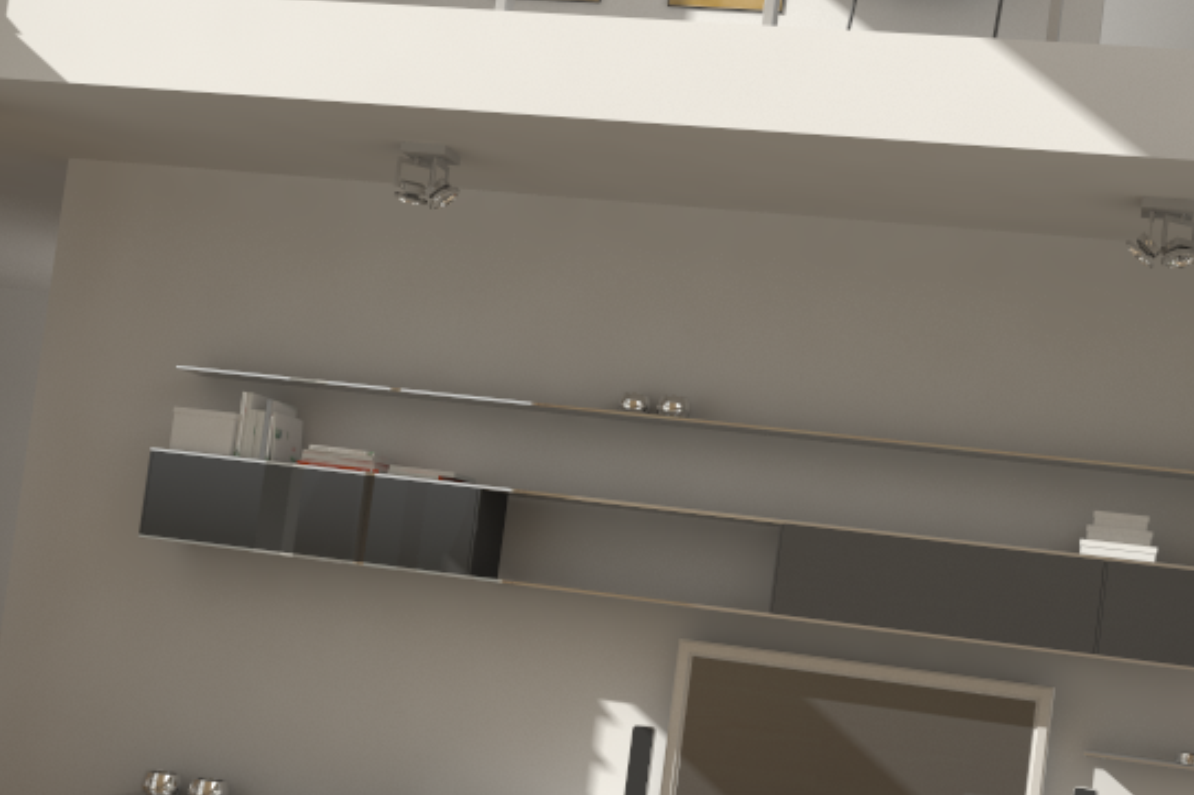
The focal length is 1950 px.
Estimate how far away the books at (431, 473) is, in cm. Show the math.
Edge pixels: (388, 470), (465, 478)
Real span ≈ 26.3 cm
Span in the image = sqrt((465 - 388)^2 + (478 - 470)^2) = 77 px
Distance = focal length * real span / span in the image = 1950 * 26.3 / 77 = 666.0 cm
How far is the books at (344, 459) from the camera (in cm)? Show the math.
Edge pixels: (301, 456), (389, 465)
Real span ≈ 30.3 cm
Span in the image = sqrt((389 - 301)^2 + (465 - 456)^2) = 88 px
Distance = focal length * real span / span in the image = 1950 * 30.3 / 88 = 671.4 cm
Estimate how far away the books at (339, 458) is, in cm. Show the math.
Edge pixels: (301, 455), (387, 464)
Real span ≈ 29.8 cm
Span in the image = sqrt((387 - 301)^2 + (464 - 455)^2) = 86 px
Distance = focal length * real span / span in the image = 1950 * 29.8 / 86 = 675.7 cm
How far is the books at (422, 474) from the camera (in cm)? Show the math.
Edge pixels: (388, 470), (465, 479)
Real span ≈ 26.2 cm
Span in the image = sqrt((465 - 388)^2 + (479 - 470)^2) = 78 px
Distance = focal length * real span / span in the image = 1950 * 26.2 / 78 = 655.0 cm
